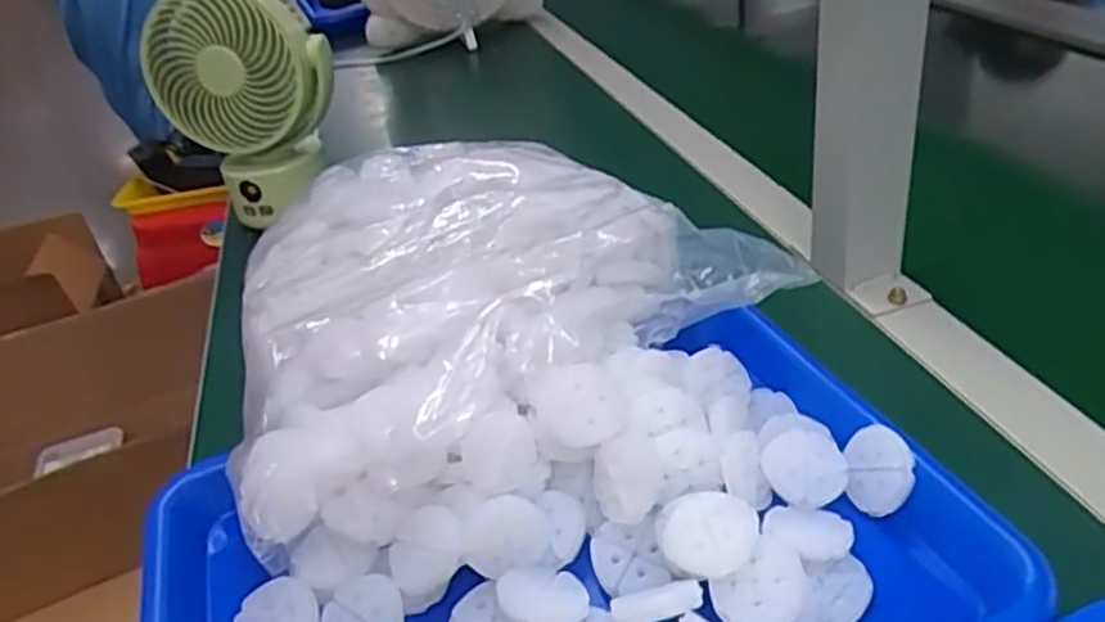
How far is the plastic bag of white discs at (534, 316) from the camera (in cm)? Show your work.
Edges: (228, 468), (848, 468)
Actual span ≈ 36.6 cm
Apparent span = 848 − 228 = 620 px
Focal length ≈ 820 px
Distance from the camera = focal length × actual span / apparent span = 820 × 36.6 / 620 = 48.4 cm
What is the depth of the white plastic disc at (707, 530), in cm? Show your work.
Edges: (656, 534), (759, 534)
Actual span ≈ 4.1 cm
Apparent span = 759 − 656 = 103 px
Distance from the camera = focal length × actual span / apparent span = 820 × 4.1 / 103 = 32.6 cm
